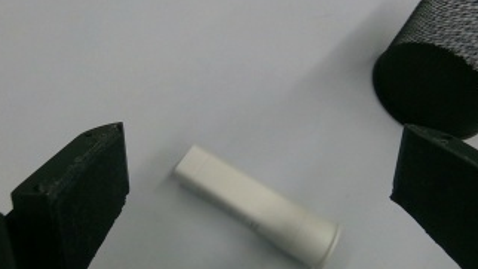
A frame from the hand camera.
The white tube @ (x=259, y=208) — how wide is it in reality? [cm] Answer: About 2.1 centimeters.
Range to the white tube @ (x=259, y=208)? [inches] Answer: About 6.4 inches.
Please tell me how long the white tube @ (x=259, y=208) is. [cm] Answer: About 8.8 centimeters.
